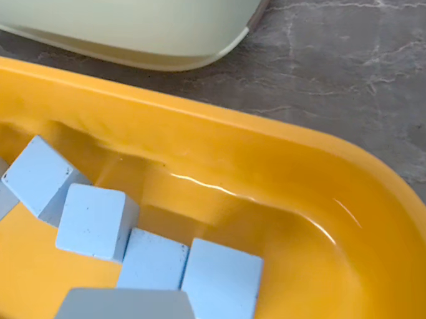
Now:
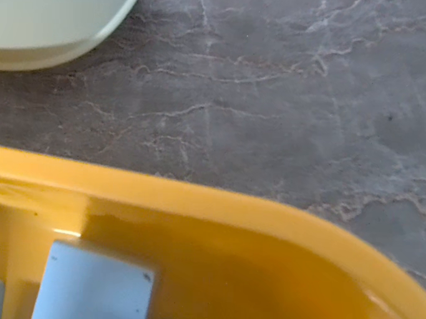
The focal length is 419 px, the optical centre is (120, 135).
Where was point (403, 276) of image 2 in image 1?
[394, 173]
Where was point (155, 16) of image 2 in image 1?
[256, 47]
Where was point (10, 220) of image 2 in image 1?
[146, 168]
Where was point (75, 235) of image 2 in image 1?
[189, 178]
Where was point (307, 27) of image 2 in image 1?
[364, 62]
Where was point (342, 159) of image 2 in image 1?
[382, 151]
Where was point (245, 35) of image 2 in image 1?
[318, 64]
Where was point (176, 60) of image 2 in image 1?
[268, 76]
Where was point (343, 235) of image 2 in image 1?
[363, 152]
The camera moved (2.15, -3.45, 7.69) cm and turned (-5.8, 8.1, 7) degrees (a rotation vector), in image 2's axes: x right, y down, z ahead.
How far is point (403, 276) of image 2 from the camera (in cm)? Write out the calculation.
Match in image 1: (394, 173)
Lens distortion: small, but non-square pixels can throw off triangulation
Depth ≈ 7.0 cm
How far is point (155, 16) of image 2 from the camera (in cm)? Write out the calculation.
Match in image 1: (256, 47)
Lens distortion: small, but non-square pixels can throw off triangulation
Depth ≈ 15.6 cm
